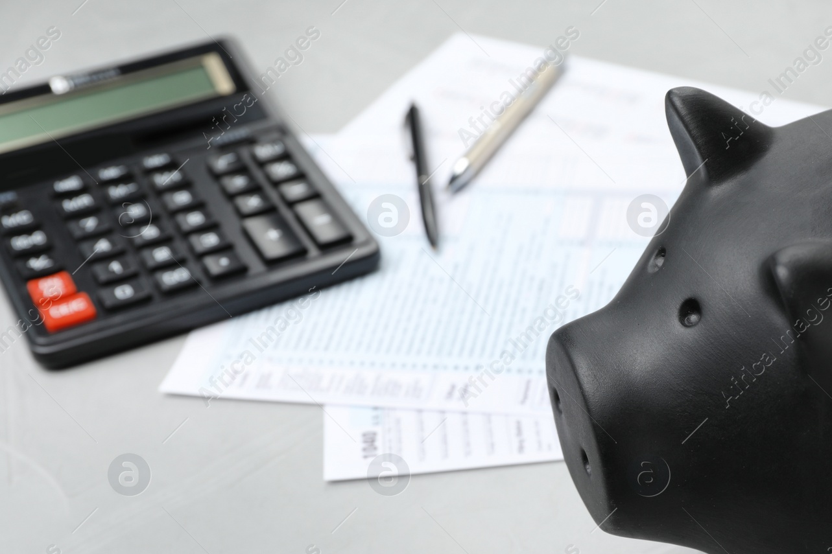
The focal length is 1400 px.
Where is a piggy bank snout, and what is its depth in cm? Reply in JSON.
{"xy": [581, 413], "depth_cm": 36.6}
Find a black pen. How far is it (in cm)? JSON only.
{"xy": [423, 175], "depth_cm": 60.2}
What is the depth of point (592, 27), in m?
0.722
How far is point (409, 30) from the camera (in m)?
0.729
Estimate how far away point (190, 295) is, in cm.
53.1
